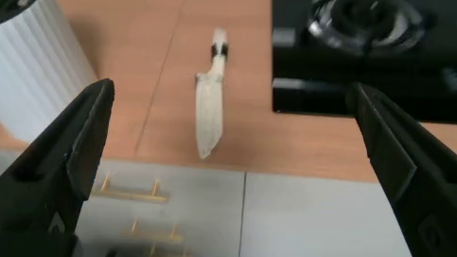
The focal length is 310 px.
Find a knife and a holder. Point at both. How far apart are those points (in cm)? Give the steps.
Knife: pixel (210, 102), depth ≈ 49.0 cm
Holder: pixel (3, 50), depth ≈ 34.4 cm
Offset in the image plane ≈ 24.1 cm
Depth offset = 49.0 - 34.4 = 14.6 cm
Distance = √(offset in the image plane² + depth offset²) = √(24.1² + 14.6²) = 28.2 cm
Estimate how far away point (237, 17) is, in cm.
62.9
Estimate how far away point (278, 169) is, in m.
0.434
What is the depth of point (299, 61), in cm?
54.5
